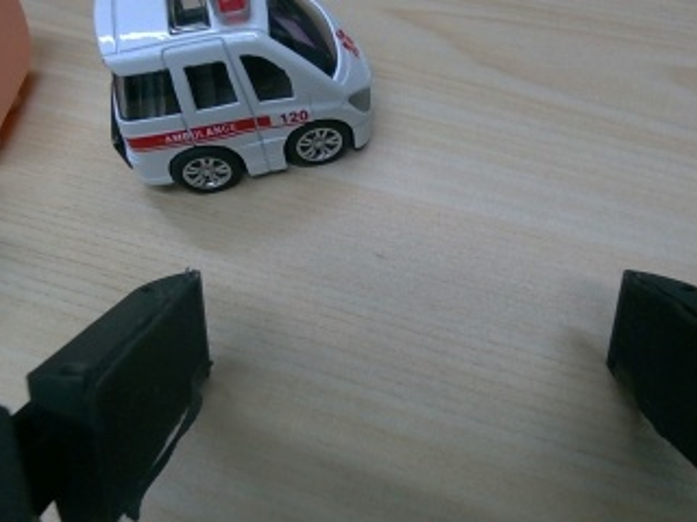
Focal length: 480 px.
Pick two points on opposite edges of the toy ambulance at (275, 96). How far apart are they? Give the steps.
Physical span ≈ 5.8 cm
Edge pixels: (112, 96), (369, 96)
Apparent span = 369 − 112 = 257 px
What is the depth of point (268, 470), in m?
0.092
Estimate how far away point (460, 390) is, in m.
0.098
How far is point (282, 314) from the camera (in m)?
0.107
